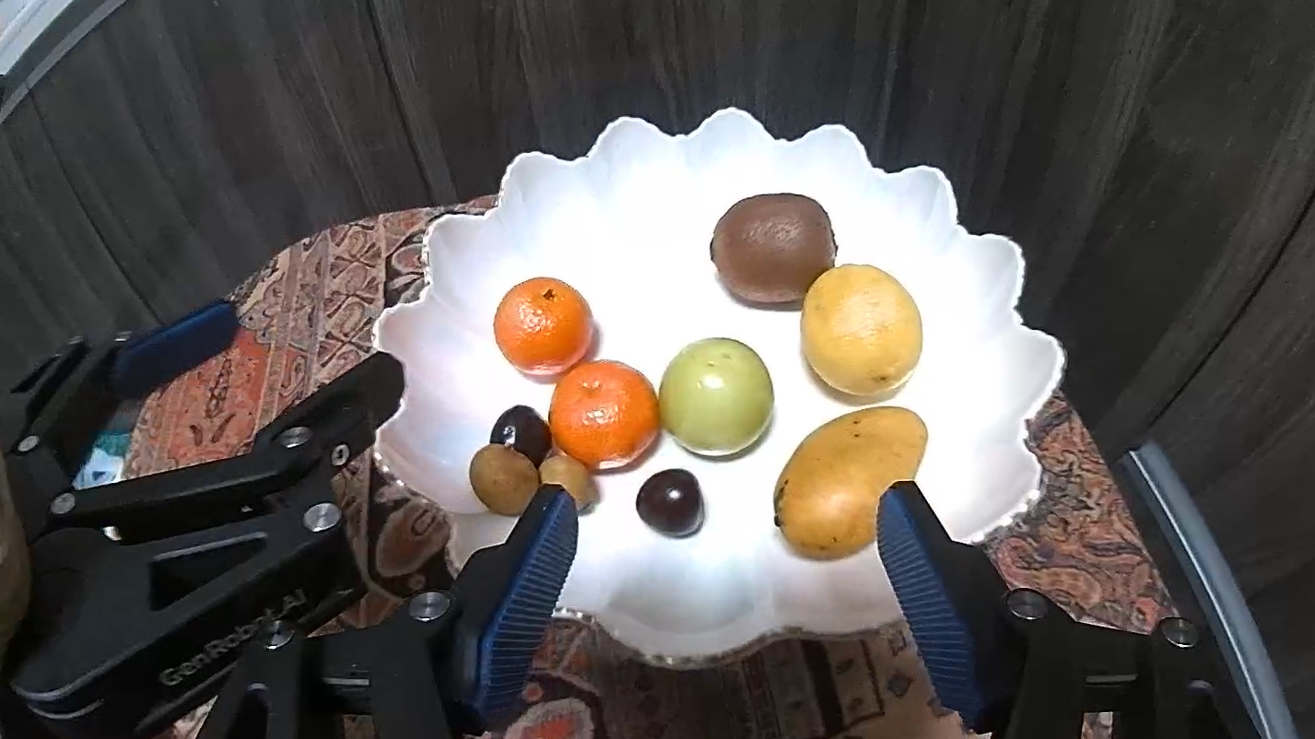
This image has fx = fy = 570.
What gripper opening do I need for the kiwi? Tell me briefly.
Maybe 0.063 meters.
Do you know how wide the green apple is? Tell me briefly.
Something like 0.046 meters.
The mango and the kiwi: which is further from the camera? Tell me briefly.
It's the kiwi.
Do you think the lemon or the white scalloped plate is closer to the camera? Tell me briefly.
Looks like the lemon.
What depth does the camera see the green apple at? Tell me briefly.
The depth is 0.216 meters.
